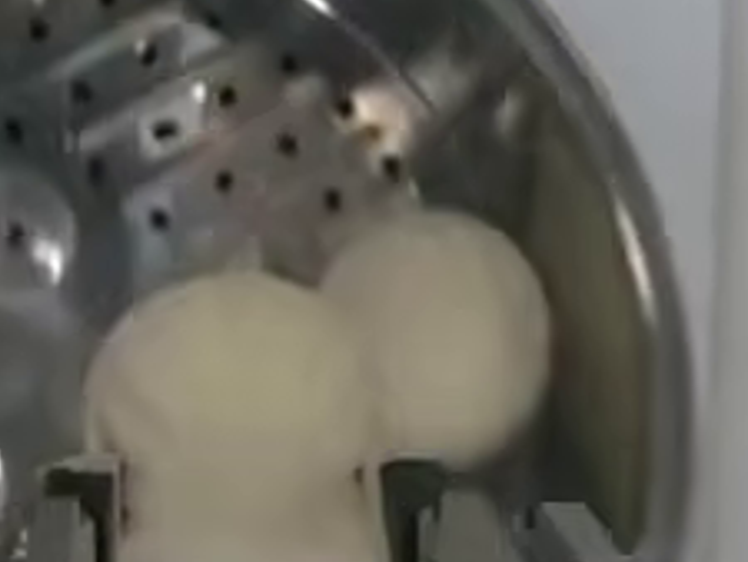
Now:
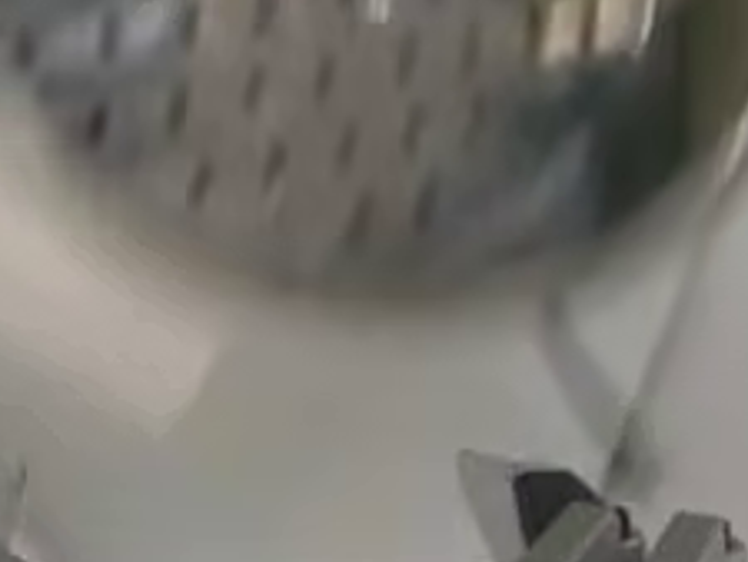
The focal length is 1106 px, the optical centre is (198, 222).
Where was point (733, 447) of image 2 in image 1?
out of view
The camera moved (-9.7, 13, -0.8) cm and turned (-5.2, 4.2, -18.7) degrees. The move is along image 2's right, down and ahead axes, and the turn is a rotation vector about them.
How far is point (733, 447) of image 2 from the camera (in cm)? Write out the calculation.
Match in image 1: out of view, so can't triangulate
Depth by eye: about 50.8 cm
